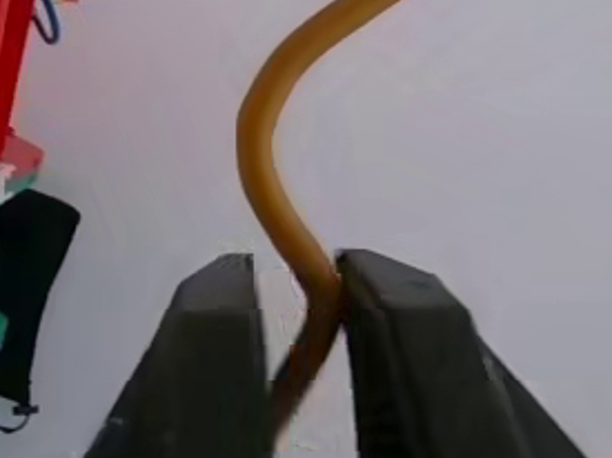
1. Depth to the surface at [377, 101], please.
around 66.2 centimetres
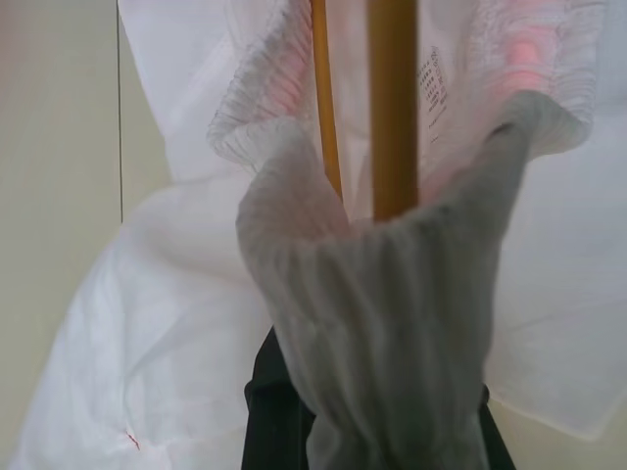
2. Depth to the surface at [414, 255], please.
around 6.7 centimetres
